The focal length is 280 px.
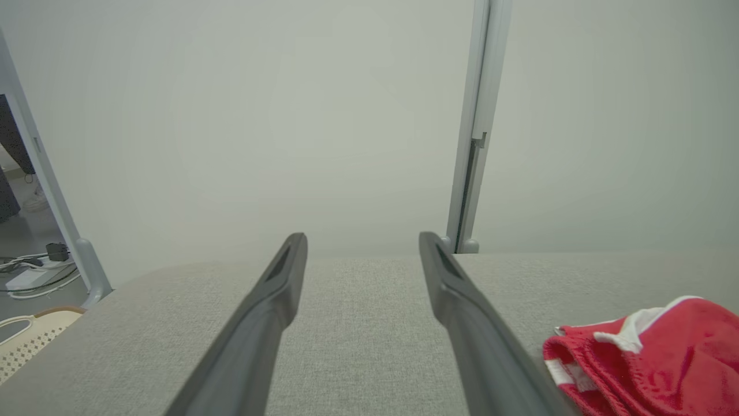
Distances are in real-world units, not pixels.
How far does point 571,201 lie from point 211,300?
0.784m

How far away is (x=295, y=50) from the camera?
56.8cm

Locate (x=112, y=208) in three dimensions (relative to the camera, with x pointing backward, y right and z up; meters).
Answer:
(-0.698, -0.664, 0.027)

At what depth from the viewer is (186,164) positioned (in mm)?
657

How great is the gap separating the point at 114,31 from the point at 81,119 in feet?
0.715

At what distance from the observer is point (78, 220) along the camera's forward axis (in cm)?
70.9

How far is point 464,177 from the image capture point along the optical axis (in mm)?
684

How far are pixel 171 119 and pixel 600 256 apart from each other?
863 mm

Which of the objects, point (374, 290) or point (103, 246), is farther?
point (103, 246)

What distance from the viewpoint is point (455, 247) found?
76.0 cm

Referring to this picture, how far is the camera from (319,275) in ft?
1.223

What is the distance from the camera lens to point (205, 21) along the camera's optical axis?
1.784 ft

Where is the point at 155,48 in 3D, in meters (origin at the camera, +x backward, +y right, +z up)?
(-0.559, -0.447, 0.349)

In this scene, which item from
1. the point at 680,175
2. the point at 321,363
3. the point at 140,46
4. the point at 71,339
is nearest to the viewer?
the point at 321,363

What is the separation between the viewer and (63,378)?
0.756ft

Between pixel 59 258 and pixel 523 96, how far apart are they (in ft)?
5.294

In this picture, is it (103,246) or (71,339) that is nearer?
(71,339)

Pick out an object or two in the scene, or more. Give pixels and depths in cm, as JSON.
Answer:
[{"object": "garment", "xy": [652, 359], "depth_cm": 18.5}]
